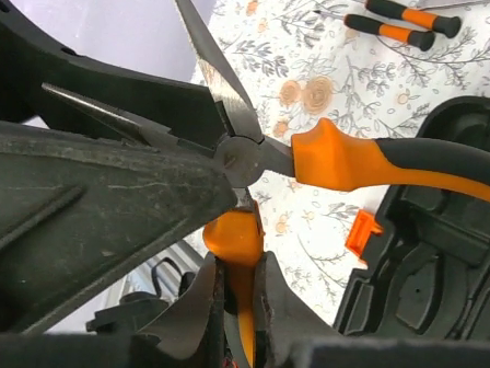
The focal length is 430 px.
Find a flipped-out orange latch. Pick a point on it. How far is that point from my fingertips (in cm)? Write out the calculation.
Where the fingertips would meet: at (241, 262), depth ≈ 14.9 cm
Flipped-out orange latch: at (364, 226), depth ≈ 36.4 cm
Ahead = object depth - fingertip depth = 36.4 - 14.9 = 21.5 cm
Right of the fingertips ≈ 10.4 cm
Down from the fingertips ≈ -0.4 cm
Total distance = sqrt(ahead^2 + right^2 + down^2) = sqrt(21.5^2 + 10.4^2 + (-0.4)^2) = 23.9 cm
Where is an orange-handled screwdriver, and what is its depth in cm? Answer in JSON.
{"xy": [422, 39], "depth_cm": 33.6}
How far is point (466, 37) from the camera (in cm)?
32.1
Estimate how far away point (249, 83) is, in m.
0.51
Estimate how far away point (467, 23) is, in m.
0.32
